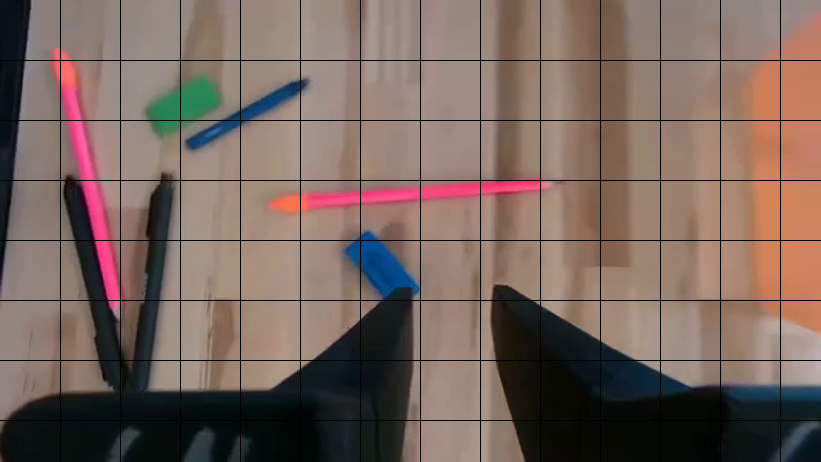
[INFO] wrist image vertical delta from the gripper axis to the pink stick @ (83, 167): up: 0.1 cm
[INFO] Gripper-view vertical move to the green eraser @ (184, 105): up
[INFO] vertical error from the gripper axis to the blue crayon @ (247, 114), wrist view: up: 3.2 cm
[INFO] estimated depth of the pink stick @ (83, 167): 26.7 cm
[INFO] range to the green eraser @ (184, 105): 27.0 cm
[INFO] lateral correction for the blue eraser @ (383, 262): left
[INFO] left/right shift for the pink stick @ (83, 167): left: 22.9 cm
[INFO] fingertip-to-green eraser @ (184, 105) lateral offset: left: 16.5 cm
